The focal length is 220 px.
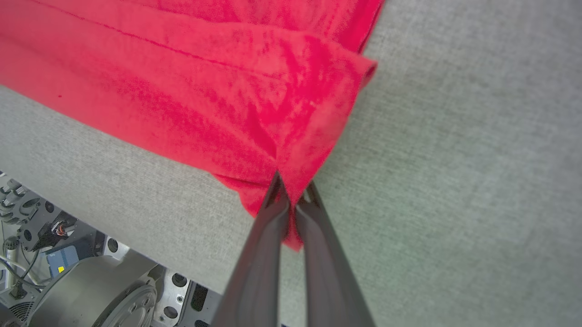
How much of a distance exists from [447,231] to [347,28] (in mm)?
96

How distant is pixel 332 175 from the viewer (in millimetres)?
100

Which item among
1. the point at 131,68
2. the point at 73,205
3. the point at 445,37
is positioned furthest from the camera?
the point at 73,205

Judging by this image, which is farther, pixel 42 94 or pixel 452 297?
pixel 42 94

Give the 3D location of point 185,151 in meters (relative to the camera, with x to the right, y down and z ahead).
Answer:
(-0.052, -0.005, 0.112)

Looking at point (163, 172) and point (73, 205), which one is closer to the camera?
point (163, 172)

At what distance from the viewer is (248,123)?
0.329 ft

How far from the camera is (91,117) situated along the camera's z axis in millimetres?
120

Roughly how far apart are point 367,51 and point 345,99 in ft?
0.078

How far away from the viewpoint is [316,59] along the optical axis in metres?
0.084

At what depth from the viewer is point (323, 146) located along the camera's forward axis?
90 mm

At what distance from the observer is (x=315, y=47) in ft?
0.276

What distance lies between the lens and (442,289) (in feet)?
0.335

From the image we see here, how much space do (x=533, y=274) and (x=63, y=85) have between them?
0.254m

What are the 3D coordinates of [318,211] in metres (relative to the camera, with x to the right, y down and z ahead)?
(0.010, 0.018, 0.077)

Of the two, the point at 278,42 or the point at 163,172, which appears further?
the point at 163,172

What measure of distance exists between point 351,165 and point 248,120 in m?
0.050

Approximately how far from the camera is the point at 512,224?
0.296ft

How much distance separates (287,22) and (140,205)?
129 millimetres

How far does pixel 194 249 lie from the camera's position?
13.1cm

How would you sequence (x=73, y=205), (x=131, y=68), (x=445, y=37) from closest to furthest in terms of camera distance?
(x=445, y=37)
(x=131, y=68)
(x=73, y=205)

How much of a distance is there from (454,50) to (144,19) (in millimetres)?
133

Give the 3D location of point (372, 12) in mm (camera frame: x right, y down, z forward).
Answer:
(32, -57, 83)
